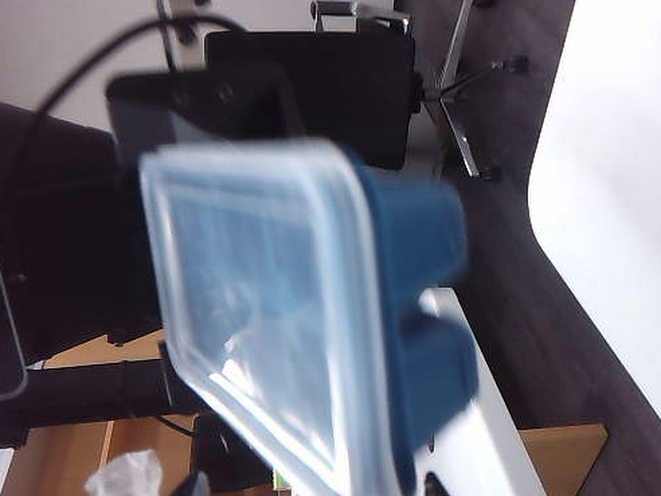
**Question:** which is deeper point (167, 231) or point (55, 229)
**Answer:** point (55, 229)

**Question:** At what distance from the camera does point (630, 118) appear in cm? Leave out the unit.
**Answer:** 36.1

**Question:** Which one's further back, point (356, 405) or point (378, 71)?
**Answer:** point (378, 71)

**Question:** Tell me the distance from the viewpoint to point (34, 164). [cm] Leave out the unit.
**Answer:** 27.0

